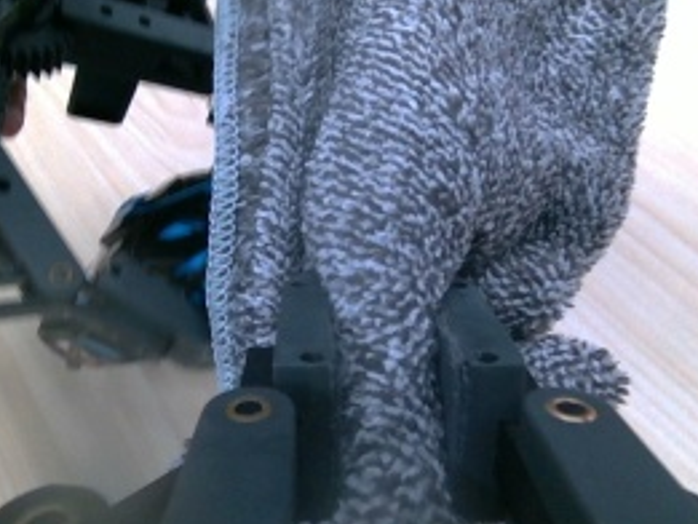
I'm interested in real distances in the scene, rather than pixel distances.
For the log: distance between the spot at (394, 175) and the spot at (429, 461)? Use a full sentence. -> The spot at (429, 461) lies at a distance from the spot at (394, 175) of about 4.4 centimetres.
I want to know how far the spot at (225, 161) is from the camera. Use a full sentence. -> From the lens, the spot at (225, 161) is about 11.1 centimetres away.
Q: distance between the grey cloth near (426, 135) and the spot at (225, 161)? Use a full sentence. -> The vector from the grey cloth near (426, 135) to the spot at (225, 161) has a length of 3.9 centimetres.
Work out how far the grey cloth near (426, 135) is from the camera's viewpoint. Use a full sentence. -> The z-distance from the camera to the grey cloth near (426, 135) is 9.6 centimetres.
